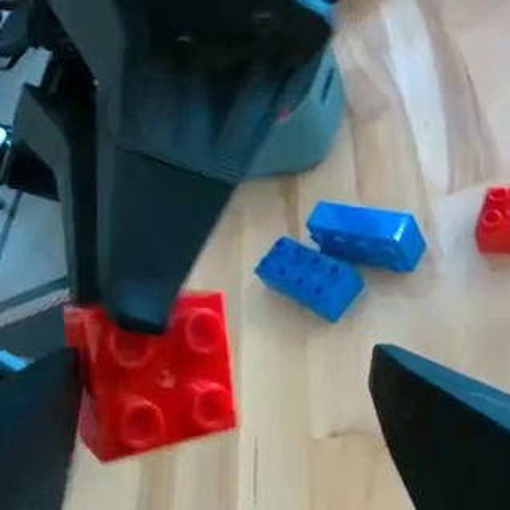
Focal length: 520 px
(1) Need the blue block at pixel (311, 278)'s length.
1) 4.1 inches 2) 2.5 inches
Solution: 2
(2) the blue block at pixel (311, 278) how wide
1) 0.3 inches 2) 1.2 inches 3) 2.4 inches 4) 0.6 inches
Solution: 2
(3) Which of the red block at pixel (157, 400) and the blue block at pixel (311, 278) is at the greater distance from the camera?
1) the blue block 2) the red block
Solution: 1
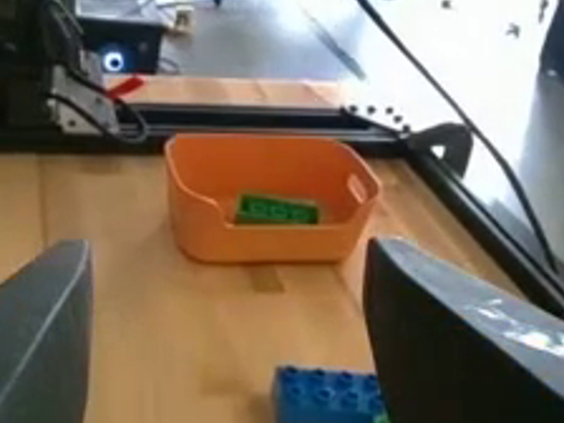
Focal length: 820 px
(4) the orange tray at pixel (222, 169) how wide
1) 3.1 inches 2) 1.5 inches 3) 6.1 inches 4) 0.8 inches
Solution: 3
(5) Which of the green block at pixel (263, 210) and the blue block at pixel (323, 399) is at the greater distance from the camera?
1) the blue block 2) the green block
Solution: 2
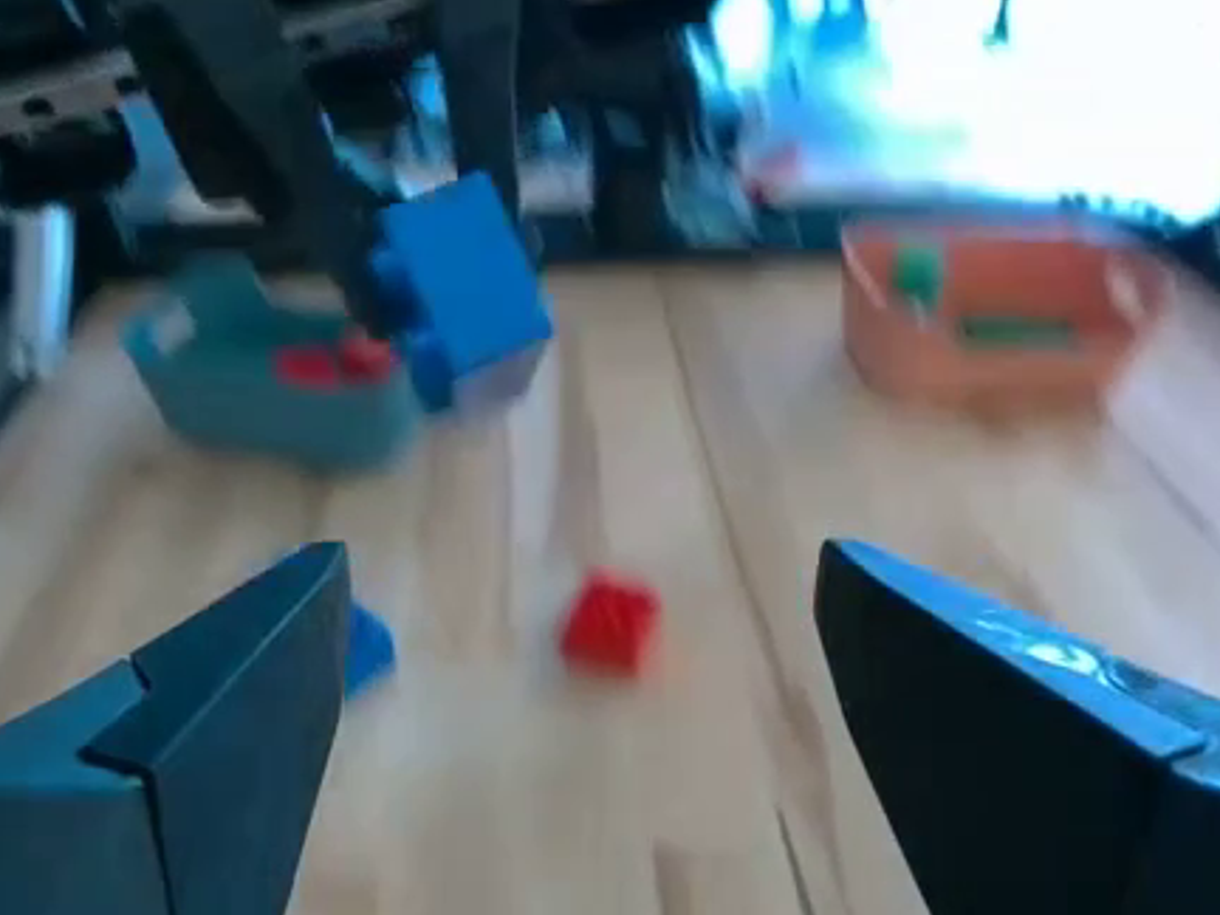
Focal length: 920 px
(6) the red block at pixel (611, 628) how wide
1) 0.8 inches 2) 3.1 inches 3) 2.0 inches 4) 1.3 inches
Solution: 4
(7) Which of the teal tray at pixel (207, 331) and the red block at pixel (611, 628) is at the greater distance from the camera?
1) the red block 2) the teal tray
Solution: 2
